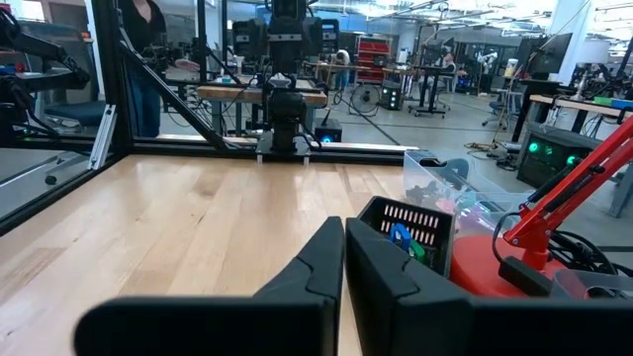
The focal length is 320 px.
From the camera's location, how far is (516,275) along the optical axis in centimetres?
32.5

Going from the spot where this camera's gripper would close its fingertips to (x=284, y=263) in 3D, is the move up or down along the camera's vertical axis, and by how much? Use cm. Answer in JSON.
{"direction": "down", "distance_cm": 8.8}

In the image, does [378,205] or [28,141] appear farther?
[28,141]

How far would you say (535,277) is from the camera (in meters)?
0.312

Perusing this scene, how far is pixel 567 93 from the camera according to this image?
3.067m

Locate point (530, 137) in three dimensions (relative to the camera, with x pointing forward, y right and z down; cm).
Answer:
(300.4, 202.7, -36.3)

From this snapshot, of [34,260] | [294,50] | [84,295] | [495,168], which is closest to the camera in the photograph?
[84,295]

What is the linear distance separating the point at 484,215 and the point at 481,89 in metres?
4.734

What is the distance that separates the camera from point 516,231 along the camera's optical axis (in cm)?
35.7

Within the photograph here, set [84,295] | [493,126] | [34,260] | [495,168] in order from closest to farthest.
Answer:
[84,295], [34,260], [495,168], [493,126]

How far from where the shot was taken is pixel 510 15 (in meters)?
4.202

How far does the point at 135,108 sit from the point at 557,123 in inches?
162.19

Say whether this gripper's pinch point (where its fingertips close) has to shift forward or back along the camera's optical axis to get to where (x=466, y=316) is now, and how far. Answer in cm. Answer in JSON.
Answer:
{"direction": "back", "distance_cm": 7.0}

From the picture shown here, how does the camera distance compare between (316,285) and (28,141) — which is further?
(28,141)

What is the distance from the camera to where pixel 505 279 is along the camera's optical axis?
339mm

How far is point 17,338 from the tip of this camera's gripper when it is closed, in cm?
32.8

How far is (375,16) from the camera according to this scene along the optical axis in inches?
169.72

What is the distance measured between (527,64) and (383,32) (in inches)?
71.89

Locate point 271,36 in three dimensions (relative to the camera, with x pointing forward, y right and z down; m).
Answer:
(0.550, -0.075, -0.241)

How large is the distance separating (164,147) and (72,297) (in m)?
0.469

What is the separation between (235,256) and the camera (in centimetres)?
39.8

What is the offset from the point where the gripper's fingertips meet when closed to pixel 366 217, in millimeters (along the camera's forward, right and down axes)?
(319, 57, 35)

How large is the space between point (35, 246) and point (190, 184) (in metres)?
0.247

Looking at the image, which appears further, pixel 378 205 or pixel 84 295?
pixel 378 205

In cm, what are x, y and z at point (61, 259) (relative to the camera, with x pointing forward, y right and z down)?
(36.7, -29.2, 9.6)

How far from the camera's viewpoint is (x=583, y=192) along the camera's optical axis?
34.1 centimetres

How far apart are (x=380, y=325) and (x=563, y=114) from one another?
14.256ft
